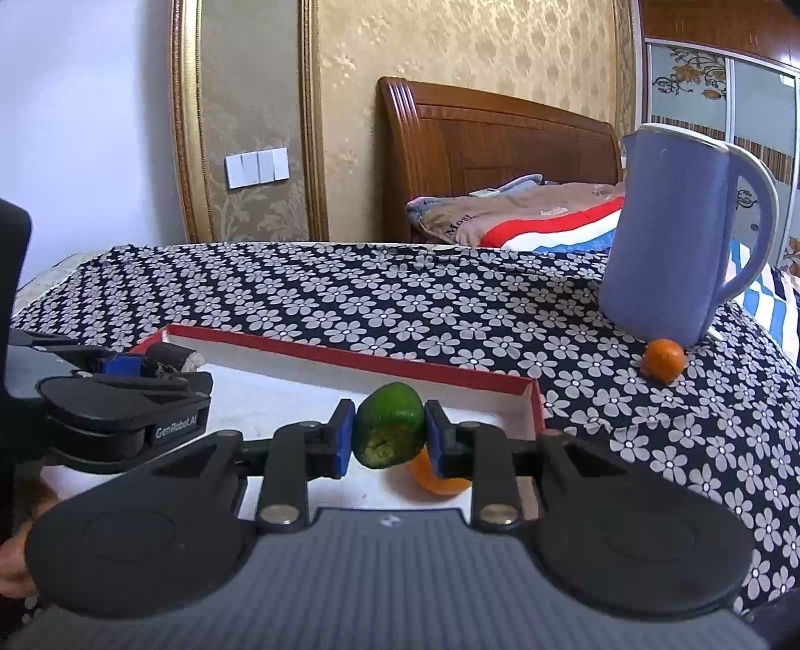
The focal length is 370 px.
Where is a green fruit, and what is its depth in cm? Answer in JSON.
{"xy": [388, 429], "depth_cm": 12.3}
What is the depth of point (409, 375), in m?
0.263
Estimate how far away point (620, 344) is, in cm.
33.5
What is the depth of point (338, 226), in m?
1.175
